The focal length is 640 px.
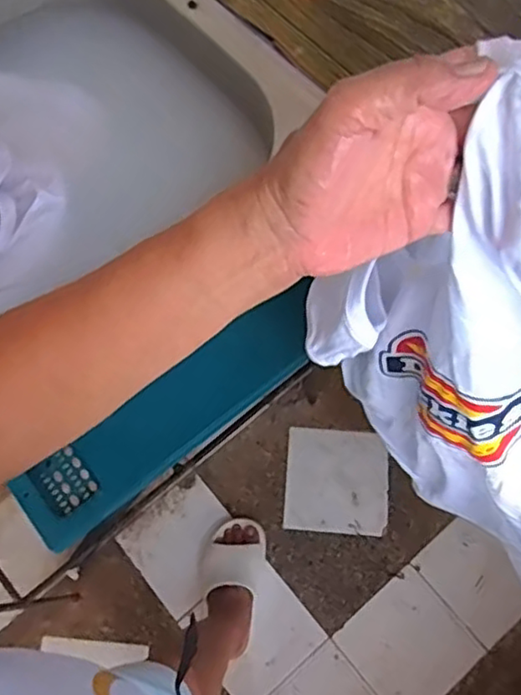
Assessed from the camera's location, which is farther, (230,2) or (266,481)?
(266,481)

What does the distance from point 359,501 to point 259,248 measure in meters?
1.020

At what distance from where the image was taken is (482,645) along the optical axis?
113.7 centimetres

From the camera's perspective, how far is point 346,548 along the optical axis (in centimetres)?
120.5

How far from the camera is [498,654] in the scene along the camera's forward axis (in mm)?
1137

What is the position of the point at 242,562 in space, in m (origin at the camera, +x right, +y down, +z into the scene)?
(-0.034, 0.392, 1.174)

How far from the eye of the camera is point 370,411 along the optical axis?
2.709 ft

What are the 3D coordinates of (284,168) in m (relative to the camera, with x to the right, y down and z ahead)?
(0.010, -0.075, 0.272)

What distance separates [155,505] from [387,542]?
445 mm

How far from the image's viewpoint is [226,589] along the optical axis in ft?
3.620

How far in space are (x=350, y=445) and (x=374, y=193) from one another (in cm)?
101.8

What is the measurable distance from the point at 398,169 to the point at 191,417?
2.391 ft

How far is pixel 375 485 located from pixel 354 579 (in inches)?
7.00

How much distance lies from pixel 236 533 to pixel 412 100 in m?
1.042

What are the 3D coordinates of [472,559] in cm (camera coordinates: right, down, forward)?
(39.0, 39.1, 118.5)

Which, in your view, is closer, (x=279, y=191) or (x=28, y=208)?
(x=279, y=191)

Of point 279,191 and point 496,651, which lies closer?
point 279,191

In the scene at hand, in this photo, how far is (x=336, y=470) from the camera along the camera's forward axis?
4.141ft

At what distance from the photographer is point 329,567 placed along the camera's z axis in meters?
1.196

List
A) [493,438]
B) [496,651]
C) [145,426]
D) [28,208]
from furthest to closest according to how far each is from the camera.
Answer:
[496,651] > [145,426] > [28,208] > [493,438]

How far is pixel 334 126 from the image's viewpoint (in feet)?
0.839

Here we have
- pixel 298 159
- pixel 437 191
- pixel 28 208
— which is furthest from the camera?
pixel 28 208

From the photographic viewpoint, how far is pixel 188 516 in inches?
48.34
